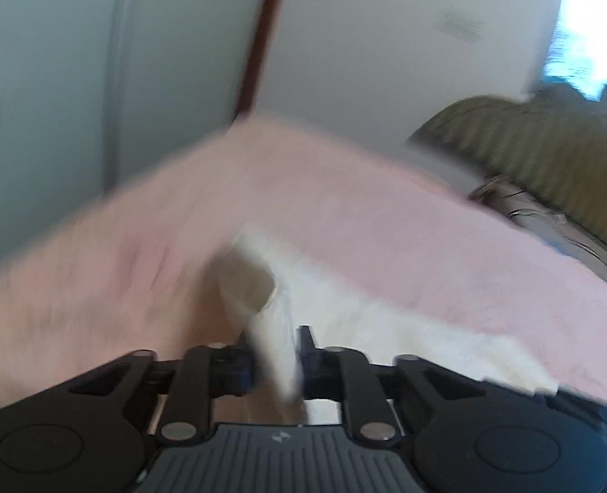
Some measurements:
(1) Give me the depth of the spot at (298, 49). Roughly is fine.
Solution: 1324 mm
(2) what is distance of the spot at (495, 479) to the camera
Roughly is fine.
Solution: 43 mm
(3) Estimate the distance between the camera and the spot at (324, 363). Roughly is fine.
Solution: 104 mm
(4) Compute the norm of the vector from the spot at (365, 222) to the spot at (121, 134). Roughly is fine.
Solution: 704 mm
